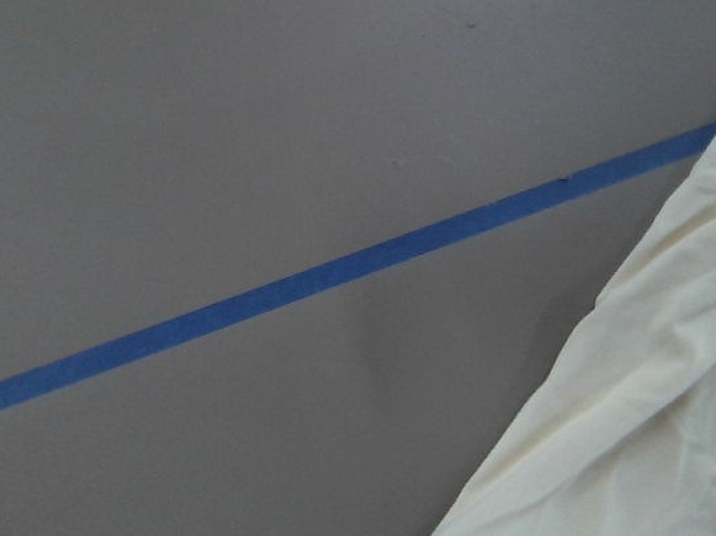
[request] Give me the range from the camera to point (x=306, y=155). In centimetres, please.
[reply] 25 centimetres
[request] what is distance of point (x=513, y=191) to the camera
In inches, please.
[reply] 10 inches
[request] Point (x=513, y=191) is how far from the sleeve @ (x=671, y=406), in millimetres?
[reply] 98 millimetres
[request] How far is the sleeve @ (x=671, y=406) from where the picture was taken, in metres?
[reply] 0.22 metres
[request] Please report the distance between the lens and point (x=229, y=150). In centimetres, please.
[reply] 25 centimetres
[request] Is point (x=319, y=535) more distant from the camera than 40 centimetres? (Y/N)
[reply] N
